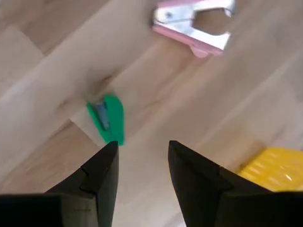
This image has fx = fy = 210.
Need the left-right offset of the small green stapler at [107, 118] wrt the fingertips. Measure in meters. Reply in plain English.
Close to 0.025 m left.
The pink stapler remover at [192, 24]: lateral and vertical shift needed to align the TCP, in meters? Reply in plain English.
0.037 m right and 0.064 m up.
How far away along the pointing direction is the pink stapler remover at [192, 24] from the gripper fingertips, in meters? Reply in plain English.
Estimated 0.066 m.
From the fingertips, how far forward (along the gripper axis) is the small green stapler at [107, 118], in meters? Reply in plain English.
Approximately 0.045 m.
